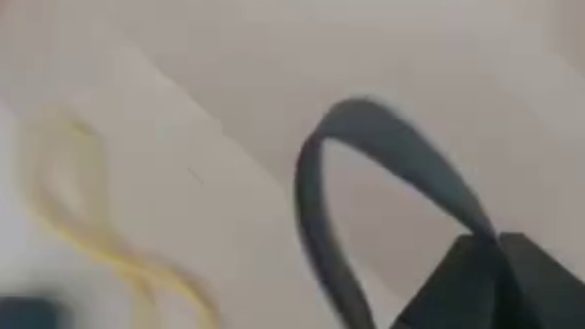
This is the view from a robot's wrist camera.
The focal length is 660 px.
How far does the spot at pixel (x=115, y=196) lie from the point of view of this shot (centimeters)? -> 23.8 centimeters
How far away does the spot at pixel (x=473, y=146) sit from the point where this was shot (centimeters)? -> 20.8 centimeters
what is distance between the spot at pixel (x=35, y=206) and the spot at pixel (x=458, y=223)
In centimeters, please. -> 14.6 centimeters
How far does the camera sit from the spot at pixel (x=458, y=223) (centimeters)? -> 21.2 centimeters
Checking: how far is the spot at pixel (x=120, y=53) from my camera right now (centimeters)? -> 23.0 centimeters
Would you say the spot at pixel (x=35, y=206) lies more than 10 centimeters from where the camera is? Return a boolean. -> True
